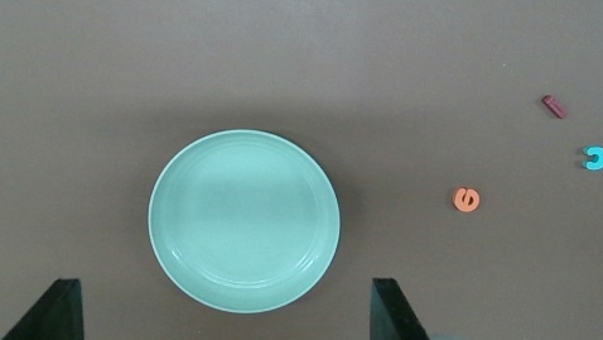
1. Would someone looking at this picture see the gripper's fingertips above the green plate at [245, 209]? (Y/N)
N.
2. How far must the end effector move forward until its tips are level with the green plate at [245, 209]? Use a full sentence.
Ignoring sideways offset, the green plate at [245, 209] is ahead of the fingertips along the gripper's axis by 35.1 cm.
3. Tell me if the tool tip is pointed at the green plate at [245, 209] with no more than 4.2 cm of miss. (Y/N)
N.
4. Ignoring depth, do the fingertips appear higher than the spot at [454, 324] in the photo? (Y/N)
Y.
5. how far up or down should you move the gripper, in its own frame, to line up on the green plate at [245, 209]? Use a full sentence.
The TCP, moving up or down in the gripper's own frame to center on the green plate at [245, 209], needs to go 8.1 cm down.
